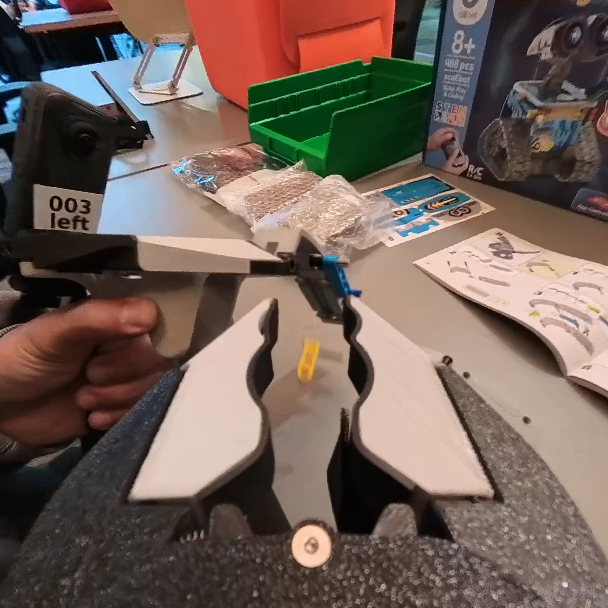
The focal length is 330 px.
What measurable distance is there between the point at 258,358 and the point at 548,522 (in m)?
0.075

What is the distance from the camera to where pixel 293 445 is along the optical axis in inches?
9.00

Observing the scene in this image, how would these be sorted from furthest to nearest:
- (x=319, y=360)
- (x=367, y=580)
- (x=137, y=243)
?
(x=319, y=360) → (x=137, y=243) → (x=367, y=580)

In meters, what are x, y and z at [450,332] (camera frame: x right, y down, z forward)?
(0.133, 0.027, 0.294)

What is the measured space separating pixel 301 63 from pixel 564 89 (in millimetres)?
420

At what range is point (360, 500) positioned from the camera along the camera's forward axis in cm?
19.7

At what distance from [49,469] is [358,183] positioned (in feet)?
1.669

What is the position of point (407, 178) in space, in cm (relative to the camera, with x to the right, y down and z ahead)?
(16.0, -18.8, 52.4)

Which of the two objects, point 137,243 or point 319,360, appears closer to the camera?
point 137,243

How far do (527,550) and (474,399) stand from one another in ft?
0.115

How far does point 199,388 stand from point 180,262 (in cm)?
7.9

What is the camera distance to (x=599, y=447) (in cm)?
20.8

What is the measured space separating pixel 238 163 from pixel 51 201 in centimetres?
38.7

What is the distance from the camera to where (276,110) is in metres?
0.604

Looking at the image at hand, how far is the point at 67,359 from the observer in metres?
0.177

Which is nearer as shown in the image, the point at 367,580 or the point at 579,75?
the point at 367,580

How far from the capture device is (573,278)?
306 millimetres

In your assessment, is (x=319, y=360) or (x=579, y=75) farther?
(x=579, y=75)

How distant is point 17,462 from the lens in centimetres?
20.6

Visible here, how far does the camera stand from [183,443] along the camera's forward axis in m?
0.071

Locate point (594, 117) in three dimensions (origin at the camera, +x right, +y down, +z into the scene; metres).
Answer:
(0.309, -0.196, 0.362)

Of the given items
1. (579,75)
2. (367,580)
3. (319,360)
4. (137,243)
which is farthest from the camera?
(579,75)

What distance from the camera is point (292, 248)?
15.4 cm
